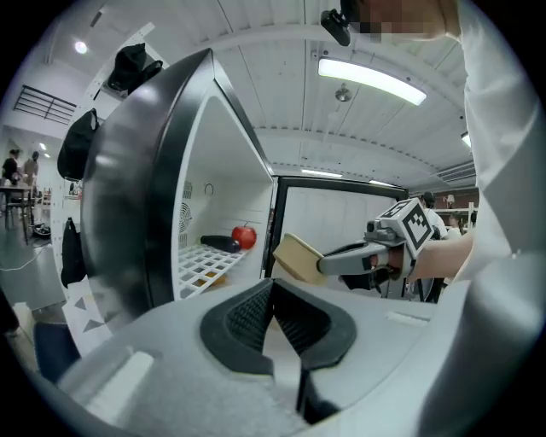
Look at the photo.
(1) How far is the container located at (298, 257) from where the picture was taken? Use a full sentence.
Solution: Seen from the camera, the container located at (298, 257) lies at a depth of 20.6 centimetres.
(2) How far is the point at (264, 132) from where the picture was taken? Use a full sentence.
Solution: Seen from the camera, the point at (264, 132) lies at a depth of 256.5 centimetres.
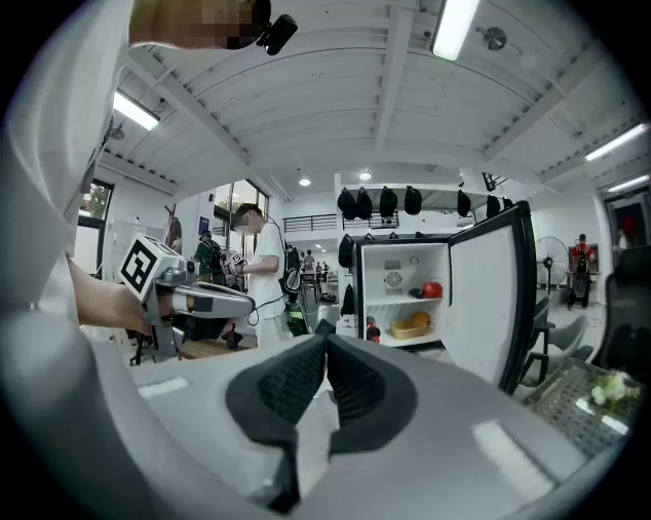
(3) How far is the point at (452, 145) from where the picture was taken? Use a full sentence.
Solution: Seen from the camera, the point at (452, 145) lies at a depth of 165.1 centimetres.
(4) How far is the point at (200, 230) from where the picture was taken? Use a full sentence.
Solution: Seen from the camera, the point at (200, 230) lies at a depth of 311.7 centimetres.
